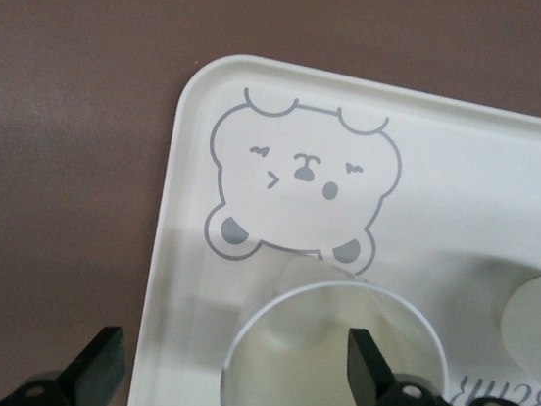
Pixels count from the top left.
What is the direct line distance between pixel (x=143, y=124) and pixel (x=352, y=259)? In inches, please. The distance is about 5.3 inches.
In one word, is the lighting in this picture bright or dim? Dim
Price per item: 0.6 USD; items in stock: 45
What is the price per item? The price per item is 0.6 USD.
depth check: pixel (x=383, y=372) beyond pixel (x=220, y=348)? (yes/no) no
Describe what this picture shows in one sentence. Dark gripper fingers reach over a translucent cup-like container on a white tray printed with an upside-down grey bear face, resting on a brown surface.
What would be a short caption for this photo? Gripper over a cartoon-print tray
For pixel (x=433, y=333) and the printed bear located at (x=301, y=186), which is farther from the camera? My answer is the printed bear located at (x=301, y=186).
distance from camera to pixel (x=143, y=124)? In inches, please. Depth: 7.8 inches.
